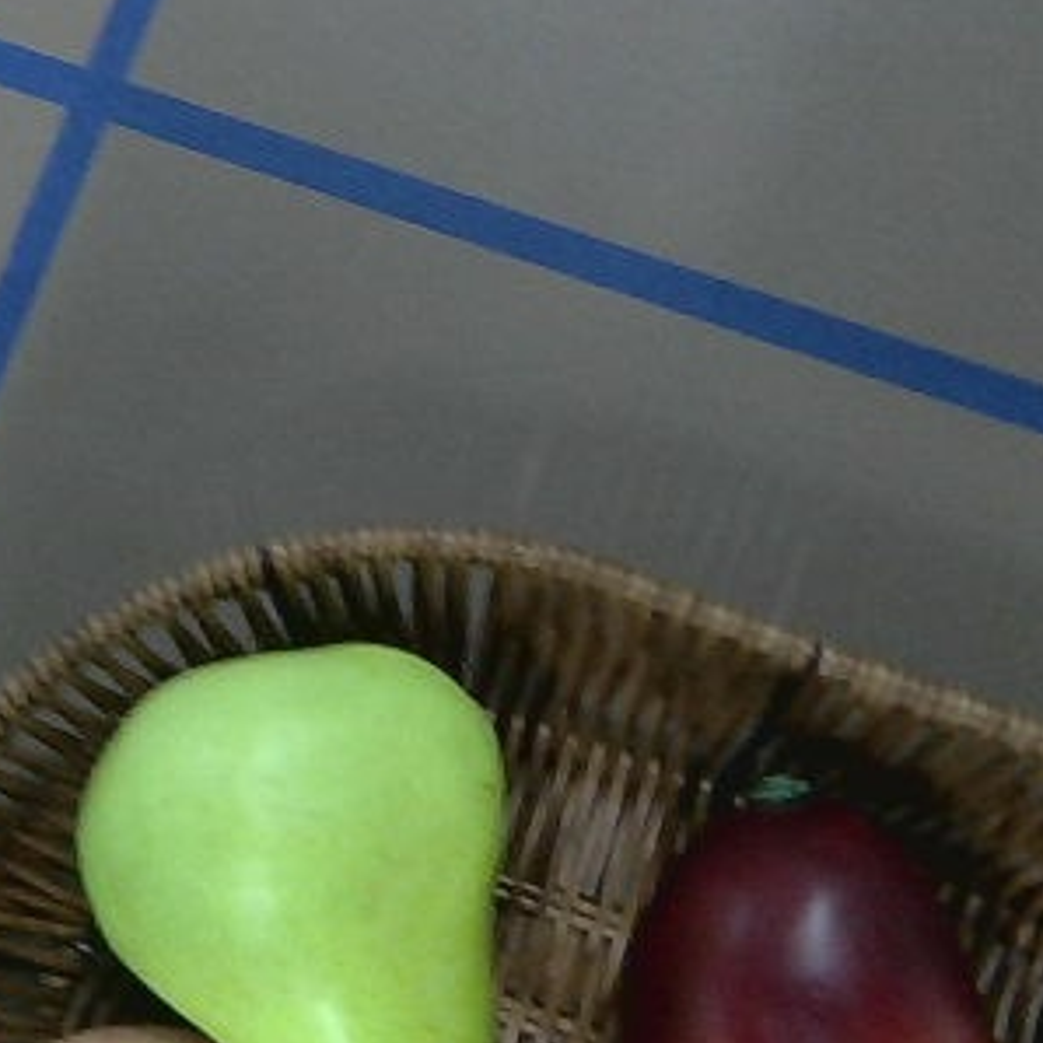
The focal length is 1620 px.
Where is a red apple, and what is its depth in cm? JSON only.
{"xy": [806, 1023], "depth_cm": 24.9}
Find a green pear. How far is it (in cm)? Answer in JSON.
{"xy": [292, 813], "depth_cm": 25.9}
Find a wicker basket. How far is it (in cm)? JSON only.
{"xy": [642, 698], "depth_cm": 29.2}
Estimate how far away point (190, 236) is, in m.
0.35
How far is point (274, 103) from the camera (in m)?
0.35
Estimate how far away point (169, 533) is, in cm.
33.9
